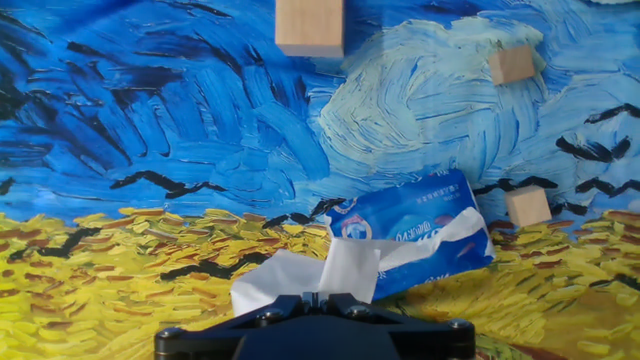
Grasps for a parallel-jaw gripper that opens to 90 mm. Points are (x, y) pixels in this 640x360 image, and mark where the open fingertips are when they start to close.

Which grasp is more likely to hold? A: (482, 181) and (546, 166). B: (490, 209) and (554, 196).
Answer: B

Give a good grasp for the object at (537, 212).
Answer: [[496, 211], [549, 196]]

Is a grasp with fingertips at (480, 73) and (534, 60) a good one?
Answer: Yes

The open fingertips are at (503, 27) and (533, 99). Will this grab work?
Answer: Yes

